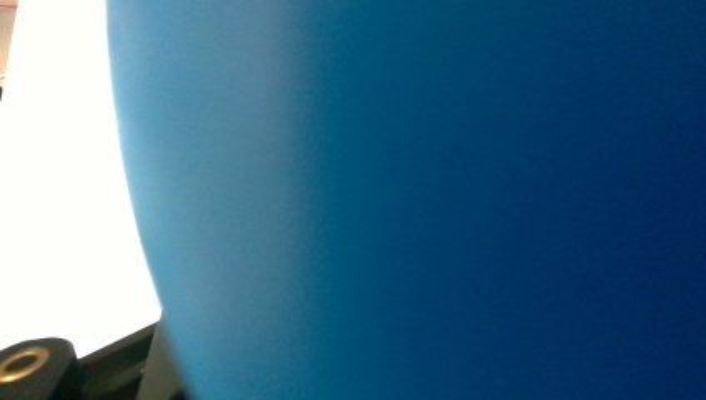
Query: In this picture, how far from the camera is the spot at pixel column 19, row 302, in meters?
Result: 0.168 m.
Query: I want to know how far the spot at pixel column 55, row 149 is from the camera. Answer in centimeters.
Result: 23.0 cm.
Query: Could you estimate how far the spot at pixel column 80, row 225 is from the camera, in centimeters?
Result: 19.4 cm.
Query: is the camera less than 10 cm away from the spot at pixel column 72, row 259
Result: No.
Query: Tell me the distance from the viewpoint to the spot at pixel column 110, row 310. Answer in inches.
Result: 6.5 in.
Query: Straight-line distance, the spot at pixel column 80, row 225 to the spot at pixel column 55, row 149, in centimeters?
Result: 7.3 cm.
